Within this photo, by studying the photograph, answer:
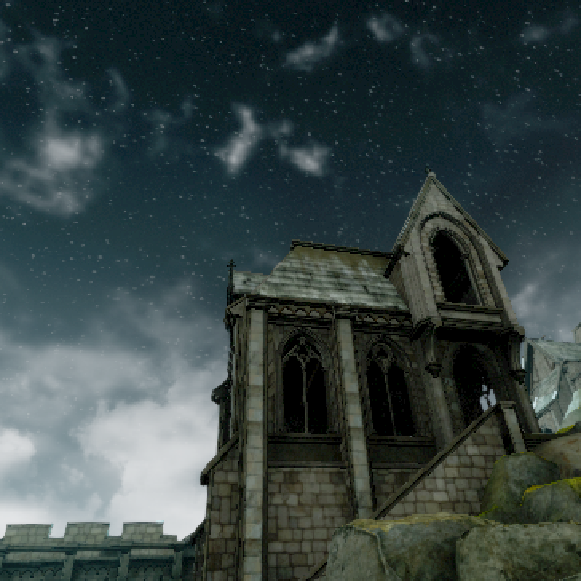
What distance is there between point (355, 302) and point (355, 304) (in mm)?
155

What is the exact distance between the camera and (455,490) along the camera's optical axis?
13621 millimetres

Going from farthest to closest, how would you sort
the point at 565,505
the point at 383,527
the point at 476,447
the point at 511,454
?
1. the point at 476,447
2. the point at 511,454
3. the point at 565,505
4. the point at 383,527

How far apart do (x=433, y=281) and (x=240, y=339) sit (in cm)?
852

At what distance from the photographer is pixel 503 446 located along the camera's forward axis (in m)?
14.8

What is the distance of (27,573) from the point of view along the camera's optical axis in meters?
28.9

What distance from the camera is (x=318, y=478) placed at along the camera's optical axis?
616 inches

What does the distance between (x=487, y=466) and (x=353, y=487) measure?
160 inches

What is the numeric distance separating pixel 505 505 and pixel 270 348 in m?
9.54

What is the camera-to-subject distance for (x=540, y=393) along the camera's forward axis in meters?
53.5

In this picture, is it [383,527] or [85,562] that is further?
[85,562]

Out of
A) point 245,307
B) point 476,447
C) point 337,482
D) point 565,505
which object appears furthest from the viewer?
point 245,307

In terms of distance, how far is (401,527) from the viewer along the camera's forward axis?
243 inches

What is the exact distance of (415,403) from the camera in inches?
723

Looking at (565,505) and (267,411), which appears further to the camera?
(267,411)

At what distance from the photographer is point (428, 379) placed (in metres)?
18.8

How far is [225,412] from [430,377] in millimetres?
9822

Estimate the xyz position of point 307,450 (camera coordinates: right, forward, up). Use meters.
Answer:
(0.66, 16.51, -5.25)

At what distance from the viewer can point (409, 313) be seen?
67.4ft

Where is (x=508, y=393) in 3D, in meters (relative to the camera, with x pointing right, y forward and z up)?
(8.74, 19.28, -4.11)

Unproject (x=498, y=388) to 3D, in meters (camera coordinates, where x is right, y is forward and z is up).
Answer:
(8.49, 19.61, -3.98)

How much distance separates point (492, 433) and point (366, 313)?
698cm
